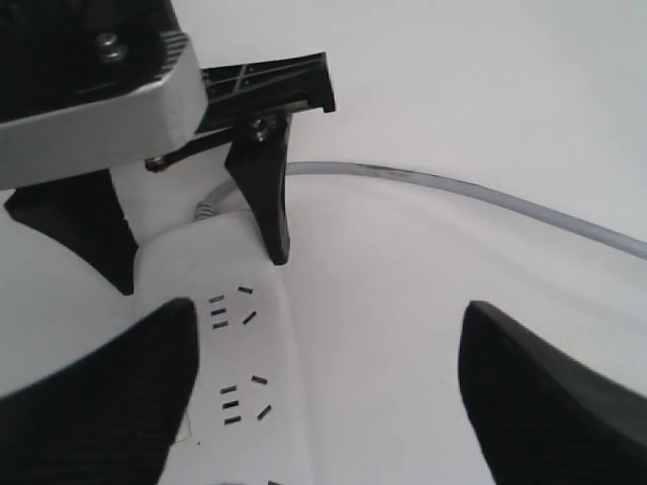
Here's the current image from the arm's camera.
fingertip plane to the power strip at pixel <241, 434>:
71mm
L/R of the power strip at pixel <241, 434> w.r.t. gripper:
left
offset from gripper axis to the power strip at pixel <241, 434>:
left by 36mm, then down by 89mm
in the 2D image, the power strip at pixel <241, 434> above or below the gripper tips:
below
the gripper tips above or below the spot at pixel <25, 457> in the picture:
above
